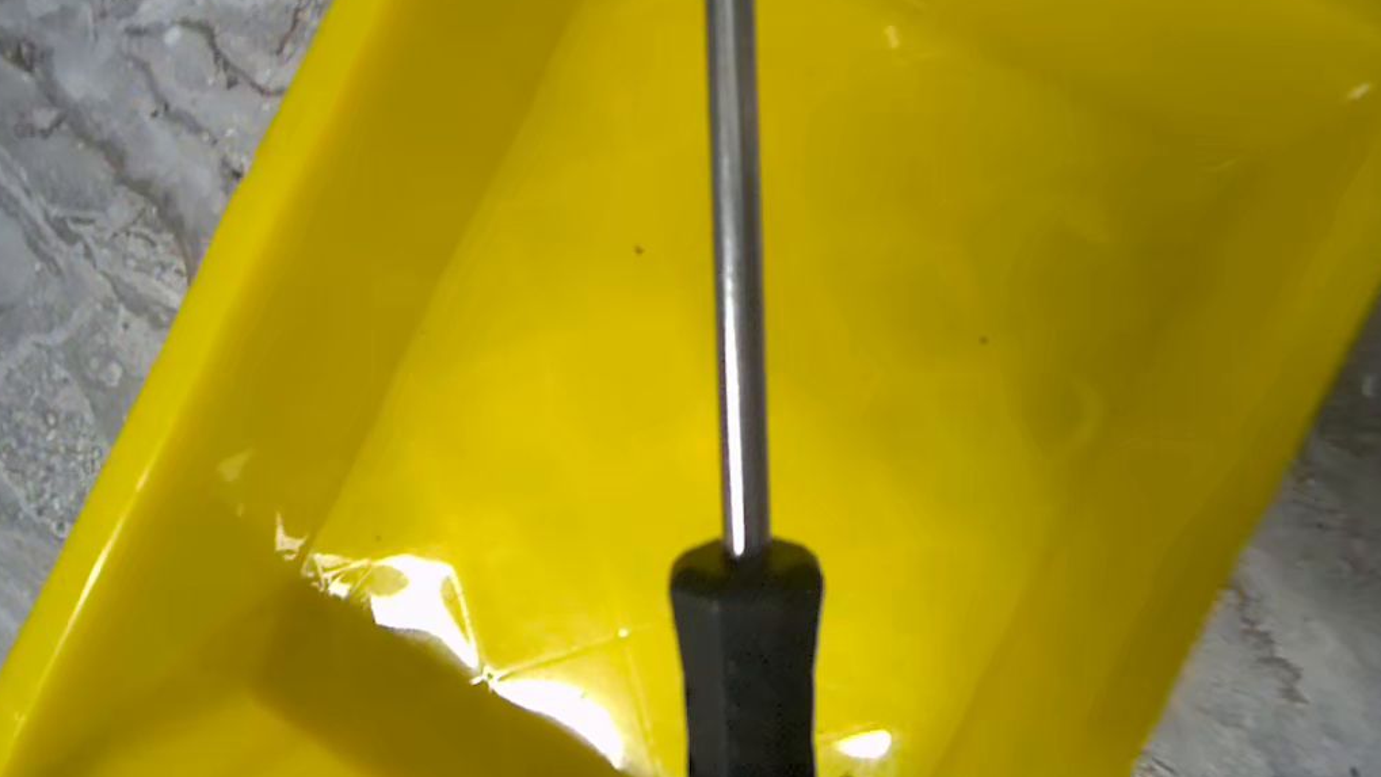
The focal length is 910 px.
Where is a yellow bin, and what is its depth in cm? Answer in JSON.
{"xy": [292, 224], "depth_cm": 16.7}
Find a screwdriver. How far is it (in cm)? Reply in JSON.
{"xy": [741, 336], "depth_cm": 9.3}
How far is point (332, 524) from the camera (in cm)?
23.1
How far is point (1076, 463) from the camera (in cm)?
22.3
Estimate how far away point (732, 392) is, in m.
0.09
